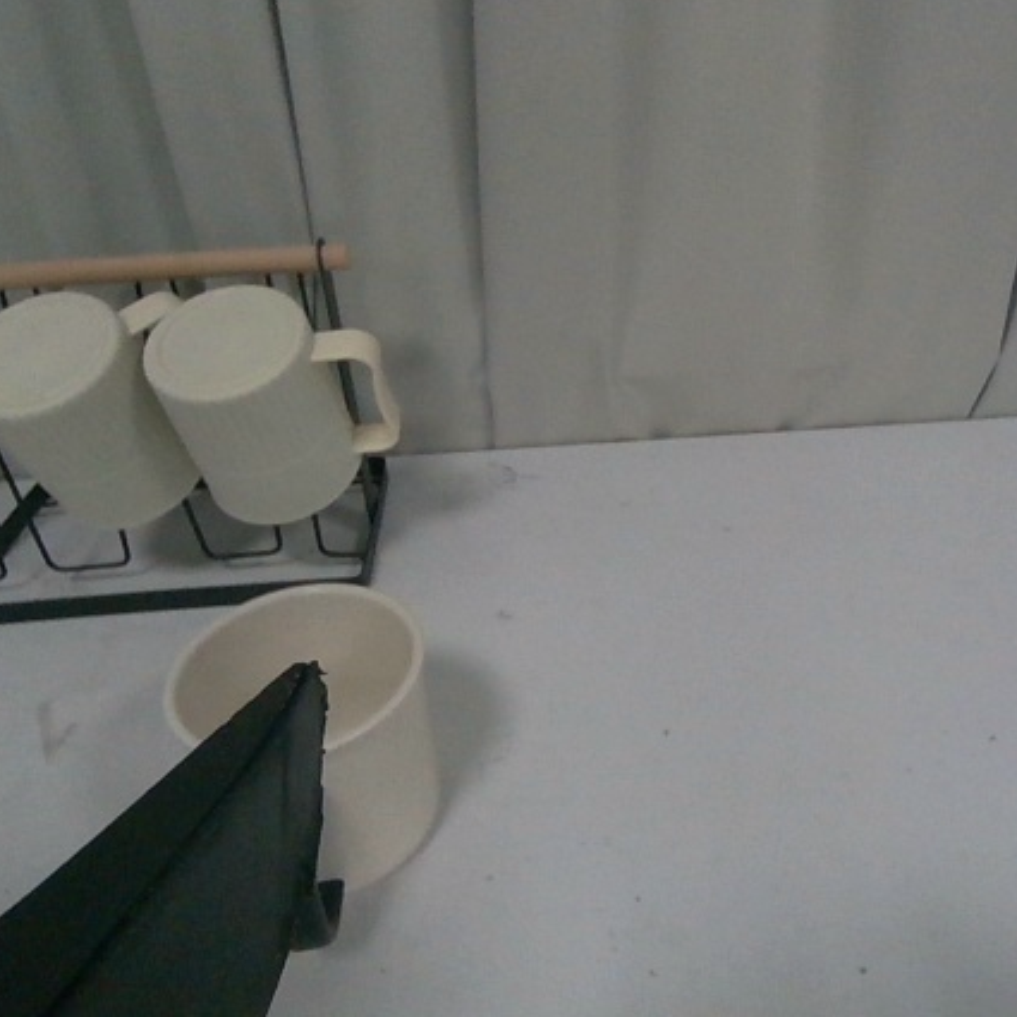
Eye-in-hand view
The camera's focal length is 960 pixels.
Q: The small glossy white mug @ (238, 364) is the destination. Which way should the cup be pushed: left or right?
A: Right
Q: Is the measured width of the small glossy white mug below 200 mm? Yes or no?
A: Yes
